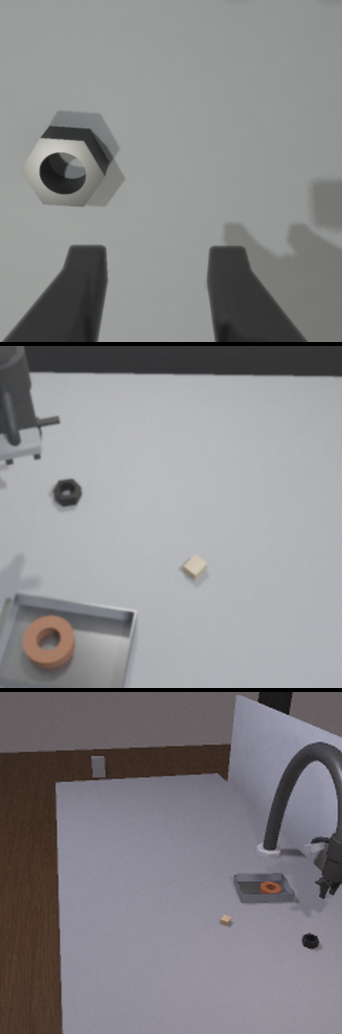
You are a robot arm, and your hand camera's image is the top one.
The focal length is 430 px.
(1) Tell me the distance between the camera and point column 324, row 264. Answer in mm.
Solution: About 278 millimetres.
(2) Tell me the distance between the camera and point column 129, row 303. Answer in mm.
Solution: About 289 millimetres.
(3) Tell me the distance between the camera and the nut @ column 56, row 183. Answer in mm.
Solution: About 240 millimetres.
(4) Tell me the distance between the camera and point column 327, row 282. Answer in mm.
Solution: About 284 millimetres.
